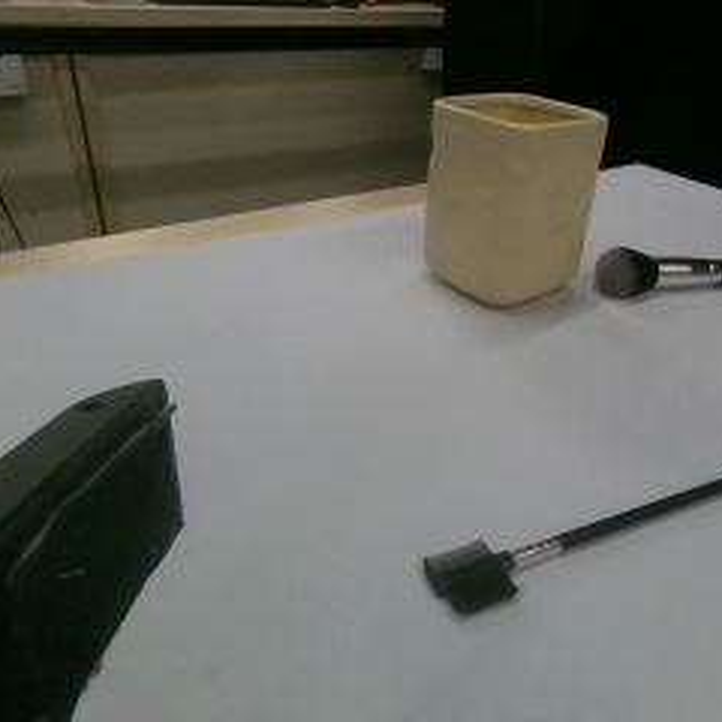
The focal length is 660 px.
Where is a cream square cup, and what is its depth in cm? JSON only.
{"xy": [515, 163], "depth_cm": 34.3}
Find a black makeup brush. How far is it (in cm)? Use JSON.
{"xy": [464, 573], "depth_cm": 21.6}
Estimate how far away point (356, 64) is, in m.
1.660
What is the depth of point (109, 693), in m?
0.180
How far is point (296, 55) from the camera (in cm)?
155.3
